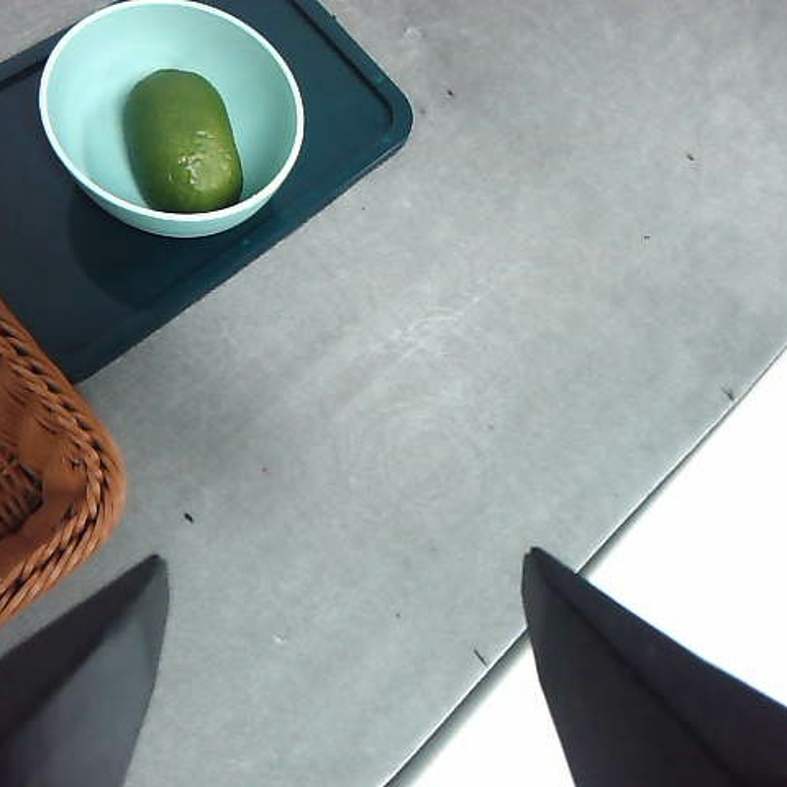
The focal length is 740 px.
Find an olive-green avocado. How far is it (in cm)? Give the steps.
Pixel: (184, 138)
Opposite edges: (128, 155), (231, 129)
Size in the image = √((231 − 128)² + (155 − 129)²) = 106 px
Real size ≈ 5.4 cm
Distance = focal length × real size / size in the image = 740 × 5.4 / 106 = 37.7 cm
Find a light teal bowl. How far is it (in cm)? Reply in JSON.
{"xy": [86, 138], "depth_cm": 37.6}
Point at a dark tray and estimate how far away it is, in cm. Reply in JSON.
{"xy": [10, 246], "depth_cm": 37.6}
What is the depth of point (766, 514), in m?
0.43
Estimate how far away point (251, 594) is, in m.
0.36
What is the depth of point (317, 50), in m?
0.45
